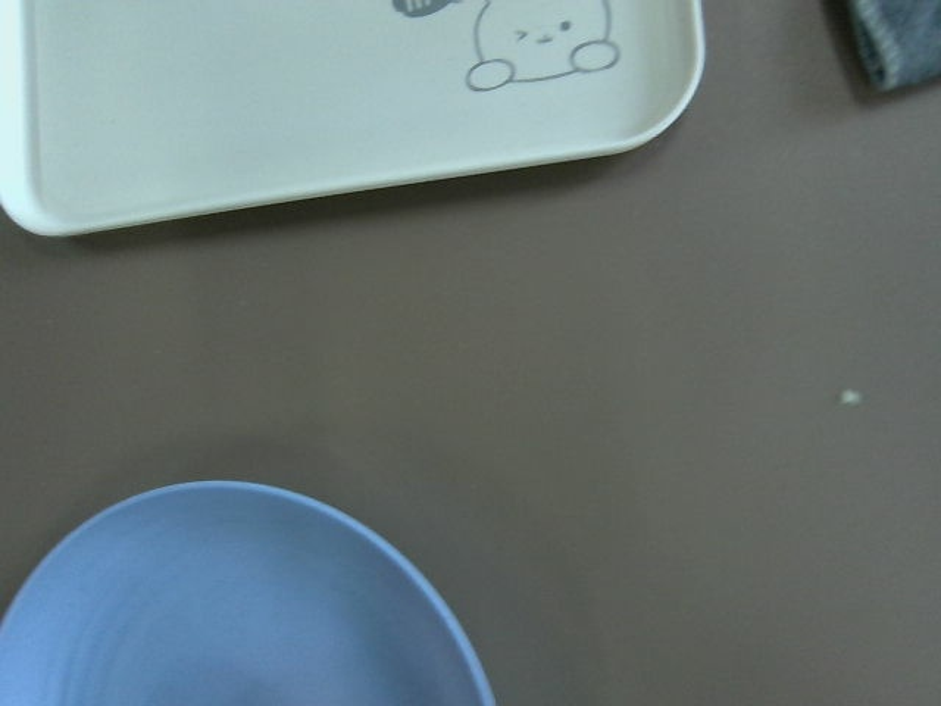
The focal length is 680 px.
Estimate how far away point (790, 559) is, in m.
0.247
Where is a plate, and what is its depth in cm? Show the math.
Location: (203, 594)
Opposite edges: (19, 593), (435, 593)
Size in pixels = 435 - 19 = 416 px
Actual size ≈ 16.6 cm
Depth = focal length · actual size / size in pixels = 680 · 16.6 / 416 = 27.1 cm
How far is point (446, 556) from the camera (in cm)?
27.2
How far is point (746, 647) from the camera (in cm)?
24.9
